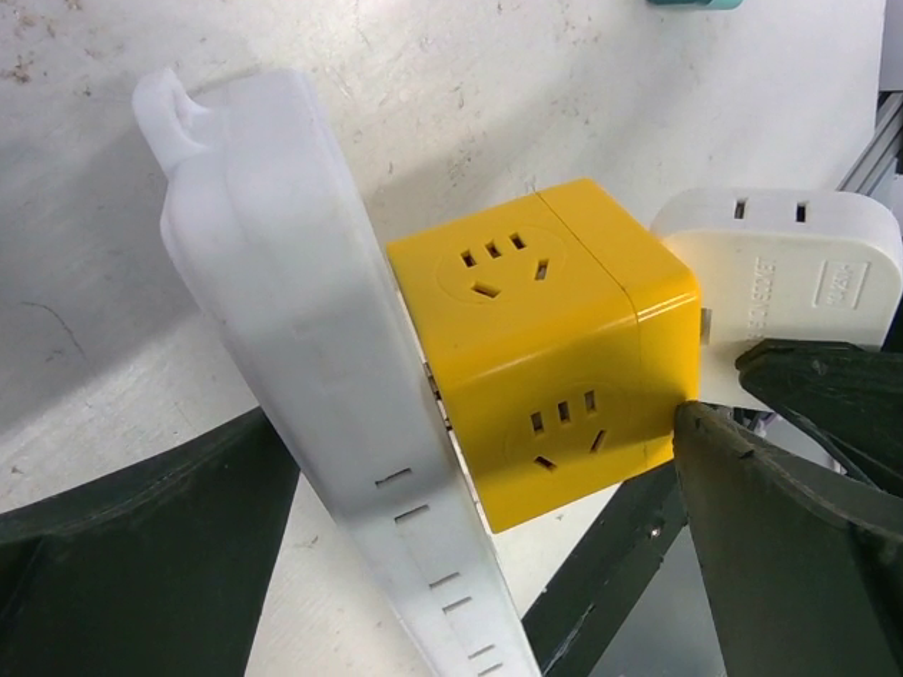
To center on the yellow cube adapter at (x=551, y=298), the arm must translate right.
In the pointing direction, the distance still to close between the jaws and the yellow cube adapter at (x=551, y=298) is 7 millimetres.
